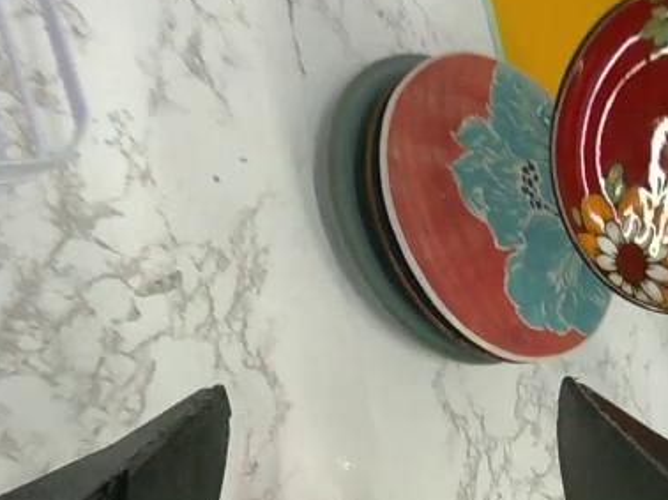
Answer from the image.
The camera is separated from the spot at (356, 341) by 16 inches.
From the spot at (112, 23) to the spot at (356, 341) it is 9 inches.
The spot at (635, 253) appears at a camera distance of 13 inches.
The distance between the lens and the spot at (511, 225) is 19 inches.
Of the spot at (576, 338) and the spot at (296, 447), the one with the larger depth is the spot at (576, 338).
The spot at (296, 447) and the spot at (576, 338) sit about 8 inches from each other.
